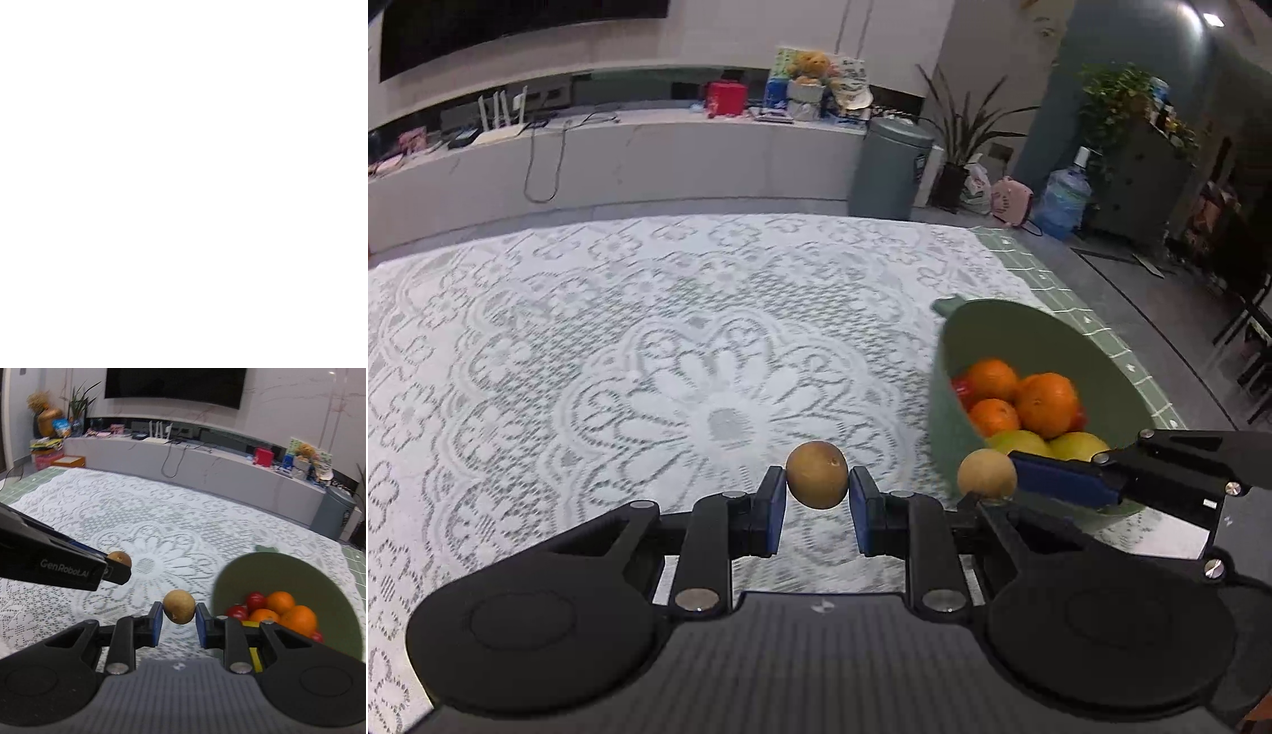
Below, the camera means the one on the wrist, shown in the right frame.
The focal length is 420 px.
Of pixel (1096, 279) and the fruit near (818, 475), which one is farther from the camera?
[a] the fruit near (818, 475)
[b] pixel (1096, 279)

b

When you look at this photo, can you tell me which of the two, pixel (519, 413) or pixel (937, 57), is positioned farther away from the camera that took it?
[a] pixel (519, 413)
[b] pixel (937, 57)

b

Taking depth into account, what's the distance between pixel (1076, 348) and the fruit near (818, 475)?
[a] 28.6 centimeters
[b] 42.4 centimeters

a

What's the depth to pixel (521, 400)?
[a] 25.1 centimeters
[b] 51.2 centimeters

a

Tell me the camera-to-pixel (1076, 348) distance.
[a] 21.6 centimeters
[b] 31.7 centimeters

b

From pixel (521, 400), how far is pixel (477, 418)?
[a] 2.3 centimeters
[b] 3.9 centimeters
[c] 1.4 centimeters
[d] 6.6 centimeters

b

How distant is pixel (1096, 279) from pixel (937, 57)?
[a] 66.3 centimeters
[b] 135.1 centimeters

b

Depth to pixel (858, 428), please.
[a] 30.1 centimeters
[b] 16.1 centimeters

a

